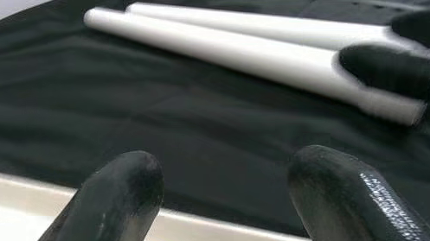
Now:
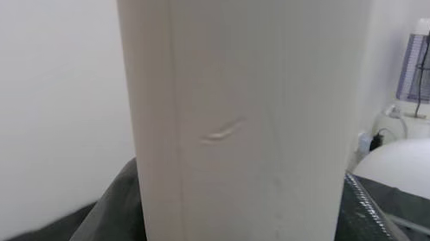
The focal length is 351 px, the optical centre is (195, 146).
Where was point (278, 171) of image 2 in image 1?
out of view
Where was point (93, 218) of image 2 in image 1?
on the gripper
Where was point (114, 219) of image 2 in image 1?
on the gripper
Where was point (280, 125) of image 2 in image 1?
out of view
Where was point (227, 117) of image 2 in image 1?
out of view
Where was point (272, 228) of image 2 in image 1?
out of view
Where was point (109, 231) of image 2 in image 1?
on the gripper
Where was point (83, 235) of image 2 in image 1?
on the gripper
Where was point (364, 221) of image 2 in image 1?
on the gripper
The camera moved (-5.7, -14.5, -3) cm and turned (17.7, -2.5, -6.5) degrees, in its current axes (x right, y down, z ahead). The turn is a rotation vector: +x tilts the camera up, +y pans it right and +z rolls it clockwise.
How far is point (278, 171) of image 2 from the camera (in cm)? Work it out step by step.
Match in image 1: out of view, so can't triangulate
Depth: about 5.3 cm
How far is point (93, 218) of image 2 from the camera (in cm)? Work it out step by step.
Match in image 1: it moves with the camera, so can't triangulate
Depth: about 6.6 cm
